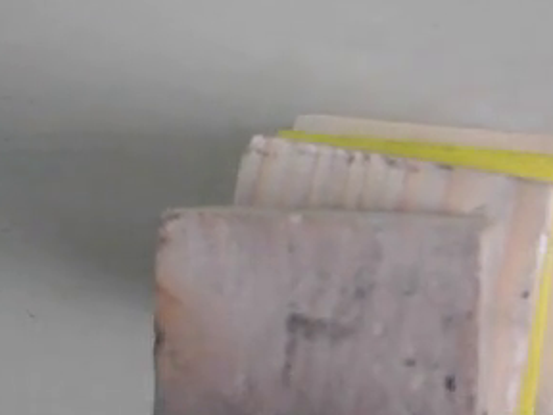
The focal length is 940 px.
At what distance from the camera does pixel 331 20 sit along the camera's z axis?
344mm

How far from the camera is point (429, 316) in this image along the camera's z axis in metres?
0.111

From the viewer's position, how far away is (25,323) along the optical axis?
1.257 feet

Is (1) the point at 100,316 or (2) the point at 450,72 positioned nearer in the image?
(2) the point at 450,72

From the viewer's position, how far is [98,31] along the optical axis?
36.9 centimetres

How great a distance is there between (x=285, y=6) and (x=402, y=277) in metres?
0.250

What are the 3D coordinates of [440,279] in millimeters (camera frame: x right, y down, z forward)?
(19, 8, 111)

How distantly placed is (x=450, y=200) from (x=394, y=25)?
0.681ft

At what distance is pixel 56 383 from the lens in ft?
1.248

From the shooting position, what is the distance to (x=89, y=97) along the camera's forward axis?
0.371 m

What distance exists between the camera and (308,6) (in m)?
0.346

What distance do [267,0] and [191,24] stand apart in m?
0.031

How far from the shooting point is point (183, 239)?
0.117 m

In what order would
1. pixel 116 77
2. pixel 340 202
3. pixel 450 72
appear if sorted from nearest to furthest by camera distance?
pixel 340 202 < pixel 450 72 < pixel 116 77

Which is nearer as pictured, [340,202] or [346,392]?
[346,392]

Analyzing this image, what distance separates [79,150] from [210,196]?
5.8cm

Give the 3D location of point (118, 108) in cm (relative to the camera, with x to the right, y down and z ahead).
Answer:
(-6.1, -3.8, 36.8)

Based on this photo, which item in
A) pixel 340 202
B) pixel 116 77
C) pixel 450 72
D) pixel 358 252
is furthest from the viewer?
pixel 116 77

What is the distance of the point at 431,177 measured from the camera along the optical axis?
142 millimetres

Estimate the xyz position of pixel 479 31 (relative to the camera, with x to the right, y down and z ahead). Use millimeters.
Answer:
(70, -61, 331)

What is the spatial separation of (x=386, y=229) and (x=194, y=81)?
255mm

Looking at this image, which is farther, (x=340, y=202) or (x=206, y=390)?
(x=340, y=202)

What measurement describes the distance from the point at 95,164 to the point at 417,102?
0.128 metres
